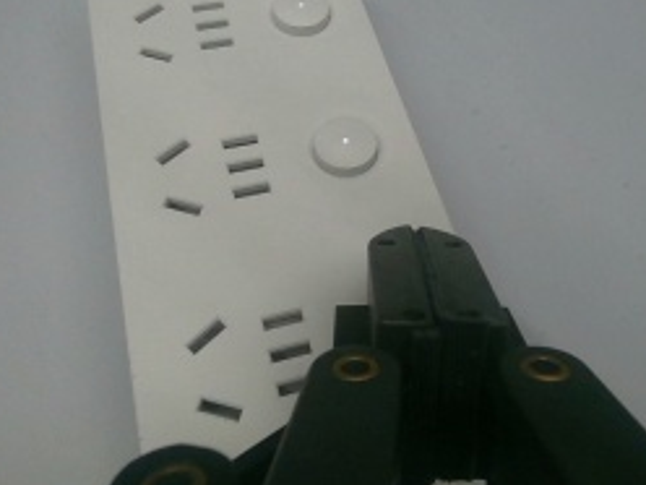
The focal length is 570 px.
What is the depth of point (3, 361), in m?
0.130
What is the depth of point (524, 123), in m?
0.174
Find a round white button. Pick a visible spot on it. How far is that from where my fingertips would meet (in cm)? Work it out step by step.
Where the fingertips would meet: at (395, 275), depth ≈ 11.2 cm
Round white button: at (345, 144), depth ≈ 12.5 cm
Forward = object depth − fingertip depth = 12.5 − 11.2 = 1.3 cm
Right of the fingertips ≈ -1.0 cm
Down from the fingertips ≈ -2.8 cm
Straight-line distance = √(forward² + right² + down²) = √(1.3² + (-1.0)² + (-2.8)²) = 3.2 cm
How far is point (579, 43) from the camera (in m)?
0.192
